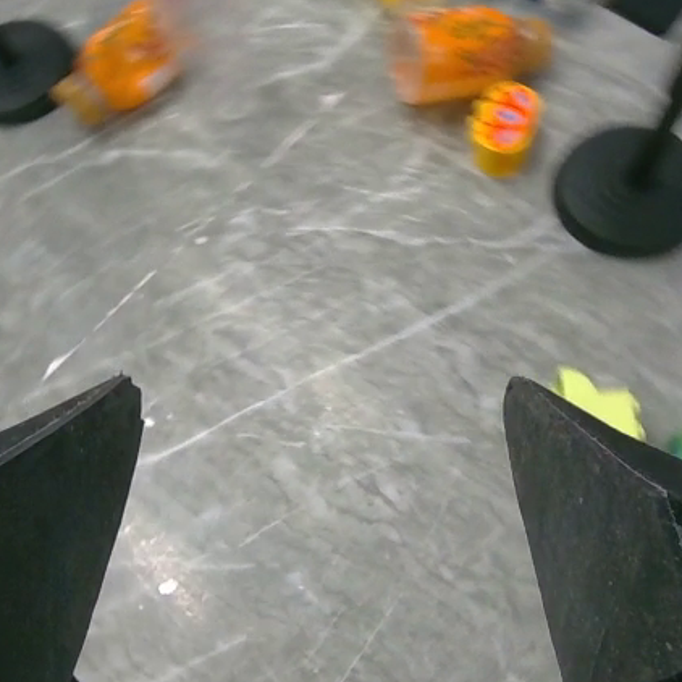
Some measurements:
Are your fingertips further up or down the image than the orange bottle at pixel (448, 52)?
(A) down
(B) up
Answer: A
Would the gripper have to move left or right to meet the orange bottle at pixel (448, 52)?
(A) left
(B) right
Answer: B
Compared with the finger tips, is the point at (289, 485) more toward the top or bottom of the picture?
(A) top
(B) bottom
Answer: B
